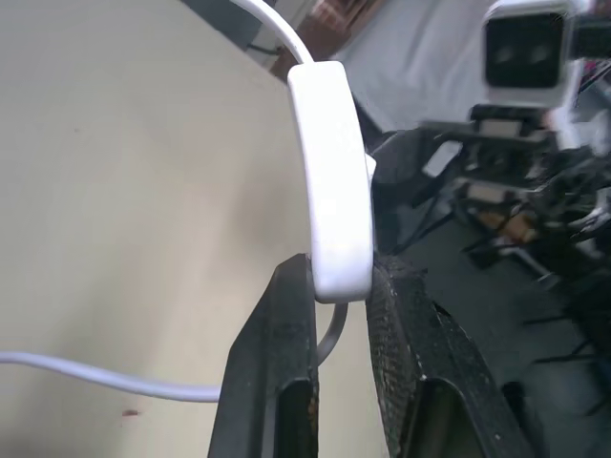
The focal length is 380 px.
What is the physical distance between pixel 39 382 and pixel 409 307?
0.159 meters

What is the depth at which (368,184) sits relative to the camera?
0.288 feet

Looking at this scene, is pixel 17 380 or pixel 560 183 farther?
pixel 560 183

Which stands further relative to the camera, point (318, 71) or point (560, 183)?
point (560, 183)

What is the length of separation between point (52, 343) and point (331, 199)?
0.152 m

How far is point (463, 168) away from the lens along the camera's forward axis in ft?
0.731

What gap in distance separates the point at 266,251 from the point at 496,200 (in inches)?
6.45

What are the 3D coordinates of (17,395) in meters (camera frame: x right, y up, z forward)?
(-0.113, -0.065, 0.145)

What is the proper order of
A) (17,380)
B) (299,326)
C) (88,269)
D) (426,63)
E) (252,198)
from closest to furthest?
1. (299,326)
2. (17,380)
3. (88,269)
4. (252,198)
5. (426,63)

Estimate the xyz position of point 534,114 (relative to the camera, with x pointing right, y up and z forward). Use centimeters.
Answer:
(12.3, 6.2, 20.0)

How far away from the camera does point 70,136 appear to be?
0.778ft

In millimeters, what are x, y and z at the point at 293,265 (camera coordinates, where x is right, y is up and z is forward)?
(-3, -8, 86)

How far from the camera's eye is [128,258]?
213mm

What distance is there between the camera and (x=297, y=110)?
0.299 feet

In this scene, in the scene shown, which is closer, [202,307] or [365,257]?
[365,257]

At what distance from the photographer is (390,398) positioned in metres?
0.072

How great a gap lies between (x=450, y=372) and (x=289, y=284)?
3.4cm

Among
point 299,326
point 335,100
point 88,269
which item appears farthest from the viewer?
point 88,269

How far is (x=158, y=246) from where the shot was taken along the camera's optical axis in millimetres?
232

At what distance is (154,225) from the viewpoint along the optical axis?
239mm

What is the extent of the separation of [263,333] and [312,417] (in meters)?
0.016

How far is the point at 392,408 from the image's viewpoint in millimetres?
71

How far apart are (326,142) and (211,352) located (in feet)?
0.529
